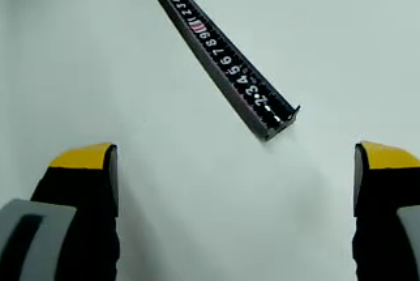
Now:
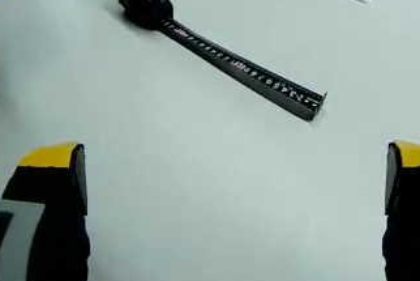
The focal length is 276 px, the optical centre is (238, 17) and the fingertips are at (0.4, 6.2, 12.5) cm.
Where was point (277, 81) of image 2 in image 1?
[237, 63]
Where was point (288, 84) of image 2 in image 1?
[252, 72]
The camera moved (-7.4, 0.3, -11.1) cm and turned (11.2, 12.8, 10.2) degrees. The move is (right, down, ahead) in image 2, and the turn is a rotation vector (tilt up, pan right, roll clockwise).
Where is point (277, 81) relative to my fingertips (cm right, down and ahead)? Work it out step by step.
Match in image 1: (237, 63)
Lens distortion: small
With the camera's turn undone = (237, 63) rotated by (-11.2, -12.8, -10.2) degrees = (187, 128)
Disparity in x = 187 − 277 = -90 px
Pixels from centre = 187 − 238 = -51 px
Depth = (focal length × move right − pixels from centre × move ahead) ÷ disparity = (276 × (-7.4) − (-51) × (-11.1)) ÷ (-90) = (-2042.4 − 566.1) ÷ (-90) = -2608.5 ÷ (-90) = 29.0 cm
Right of the camera ≈ 4.2 cm
Down from the camera ≈ 7.0 cm
From the fingertips = (right, down, depth) − fingertips = (4.2, 7.0, 29.0) − (0.4, 6.2, 12.5) = (3.8, 0.8, 16.5) cm
Would the fingertips close on that exact spot? no
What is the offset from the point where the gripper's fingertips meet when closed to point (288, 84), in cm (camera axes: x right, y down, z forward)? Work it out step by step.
Match in image 1: (252, 72)
Lens distortion: small
With the camera's turn undone = (252, 72) rotated by (-11.2, -12.8, -10.2) degrees = (204, 134)
Disparity in x = 204 − 288 = -84 px
Pixels from centre = 204 − 238 = -34 px
Depth = (focal length × move right − pixels from centre × move ahead) ÷ disparity = (276 × (-7.4) − (-34) × (-11.1)) ÷ (-84) = (-2042.4 − 377.4) ÷ (-84) = -2419.8 ÷ (-84) = 28.8 cm
Right of the camera ≈ 5.4 cm
Down from the camera ≈ 7.2 cm
From the fingertips = (right, down, depth) − fingertips = (5.4, 7.2, 28.8) − (0.4, 6.2, 12.5) = (5.0, 1.0, 16.3) cm
Would the fingertips close on that exact spot? no
